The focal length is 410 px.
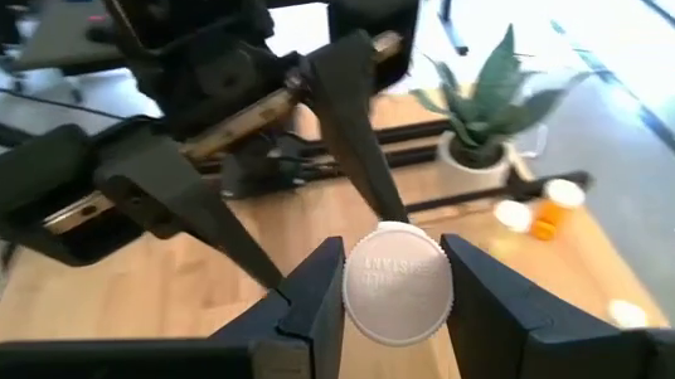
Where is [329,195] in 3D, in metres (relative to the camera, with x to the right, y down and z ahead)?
(-0.011, 0.010, 0.623)

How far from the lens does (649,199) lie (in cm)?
160.6

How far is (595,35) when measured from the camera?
7.949 feet

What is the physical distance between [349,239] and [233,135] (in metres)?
0.42

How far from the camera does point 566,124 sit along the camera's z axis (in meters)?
1.92

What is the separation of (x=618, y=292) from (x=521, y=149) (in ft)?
5.43

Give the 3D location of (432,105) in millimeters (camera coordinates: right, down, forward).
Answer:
(116, -103, 491)

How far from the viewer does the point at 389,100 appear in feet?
2.45

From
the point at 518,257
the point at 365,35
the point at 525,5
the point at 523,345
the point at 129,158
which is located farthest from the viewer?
the point at 525,5

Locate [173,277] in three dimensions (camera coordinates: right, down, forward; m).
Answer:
(-0.218, 0.117, 0.552)

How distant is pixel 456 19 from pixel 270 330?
9.575ft

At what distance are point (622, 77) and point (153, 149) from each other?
8.703 feet

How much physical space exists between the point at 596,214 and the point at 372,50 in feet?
5.70

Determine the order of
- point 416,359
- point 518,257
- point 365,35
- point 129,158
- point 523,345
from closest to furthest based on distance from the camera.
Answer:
point 523,345 → point 129,158 → point 365,35 → point 518,257 → point 416,359

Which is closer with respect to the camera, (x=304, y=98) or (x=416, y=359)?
(x=304, y=98)

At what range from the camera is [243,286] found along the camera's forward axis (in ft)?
1.76

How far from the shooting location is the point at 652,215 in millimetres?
1556

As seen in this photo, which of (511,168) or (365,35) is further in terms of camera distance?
(511,168)

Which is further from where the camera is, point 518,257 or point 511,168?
point 511,168

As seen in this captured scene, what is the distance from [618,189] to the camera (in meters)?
1.65

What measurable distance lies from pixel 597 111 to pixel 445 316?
2306 millimetres

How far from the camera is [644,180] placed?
65.74 inches

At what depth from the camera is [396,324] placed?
3.64 inches
